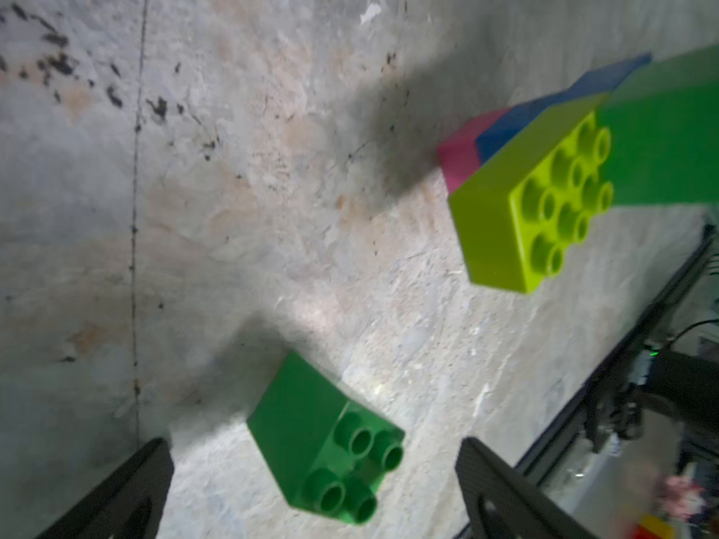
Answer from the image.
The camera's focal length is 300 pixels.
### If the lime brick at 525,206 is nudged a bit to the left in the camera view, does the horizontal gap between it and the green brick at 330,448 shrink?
yes

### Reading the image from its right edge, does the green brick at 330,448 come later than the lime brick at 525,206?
yes

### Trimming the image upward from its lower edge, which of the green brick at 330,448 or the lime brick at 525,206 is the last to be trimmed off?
the lime brick

